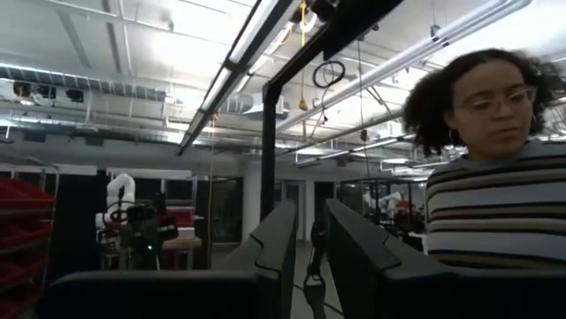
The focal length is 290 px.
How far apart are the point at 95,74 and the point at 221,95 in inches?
63.00

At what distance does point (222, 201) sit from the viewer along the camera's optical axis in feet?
16.509

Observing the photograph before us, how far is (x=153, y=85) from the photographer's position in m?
3.390

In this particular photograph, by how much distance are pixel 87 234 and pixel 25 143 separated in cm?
145.1

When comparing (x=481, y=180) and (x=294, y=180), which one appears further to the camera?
(x=294, y=180)

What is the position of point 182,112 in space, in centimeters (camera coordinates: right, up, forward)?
(-145.6, 69.7, 405.5)

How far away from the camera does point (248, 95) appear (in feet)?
13.041

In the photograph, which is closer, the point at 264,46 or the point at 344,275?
the point at 344,275

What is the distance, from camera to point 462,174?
2.241 feet

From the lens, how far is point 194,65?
10.259 feet

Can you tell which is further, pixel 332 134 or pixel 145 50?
pixel 332 134

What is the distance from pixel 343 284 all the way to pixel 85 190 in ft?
15.540

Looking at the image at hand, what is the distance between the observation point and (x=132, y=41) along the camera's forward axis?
276.7 cm

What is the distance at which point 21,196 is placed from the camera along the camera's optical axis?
2.841 m

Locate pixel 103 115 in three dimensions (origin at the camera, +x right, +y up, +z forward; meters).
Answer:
(-2.468, 0.633, 3.864)

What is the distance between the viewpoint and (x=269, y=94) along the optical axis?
91.3 cm

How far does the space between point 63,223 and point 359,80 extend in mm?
4157

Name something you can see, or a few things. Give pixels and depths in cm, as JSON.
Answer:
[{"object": "person", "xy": [495, 177], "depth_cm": 62.5}]
